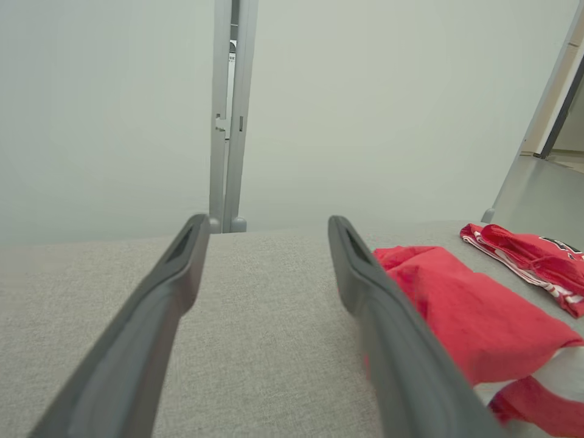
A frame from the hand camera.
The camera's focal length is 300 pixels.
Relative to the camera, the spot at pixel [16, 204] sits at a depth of 55.4 centimeters.
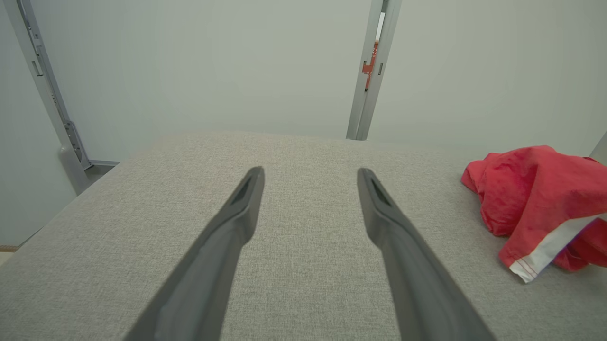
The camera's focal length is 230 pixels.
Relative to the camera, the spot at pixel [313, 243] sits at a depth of 24.9 centimeters.
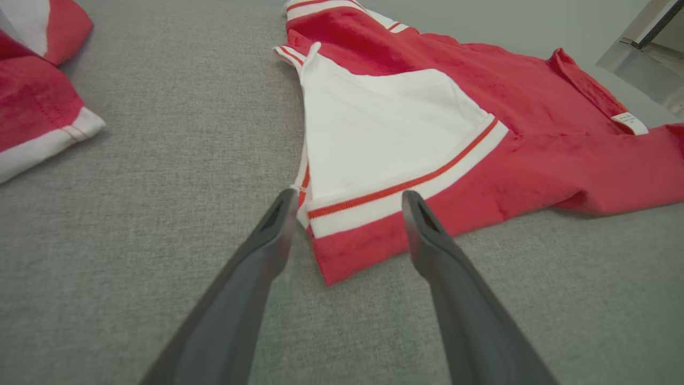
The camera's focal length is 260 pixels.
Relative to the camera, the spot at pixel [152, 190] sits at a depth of 12.7 centimeters.
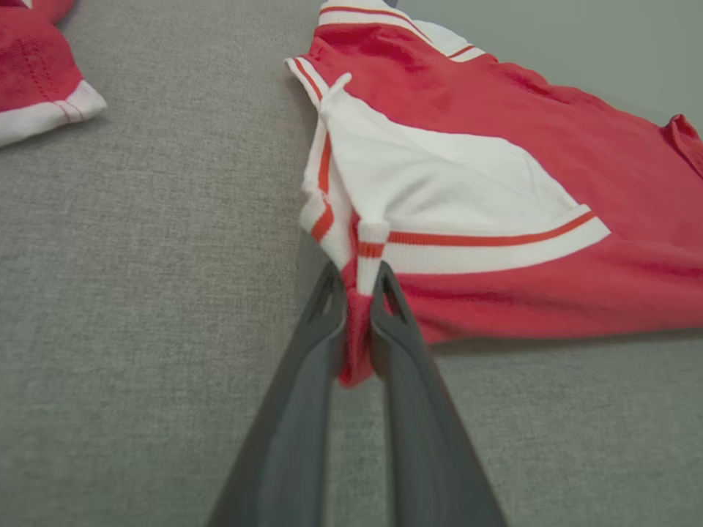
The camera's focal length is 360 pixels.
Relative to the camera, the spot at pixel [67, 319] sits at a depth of 10.7 centimeters.
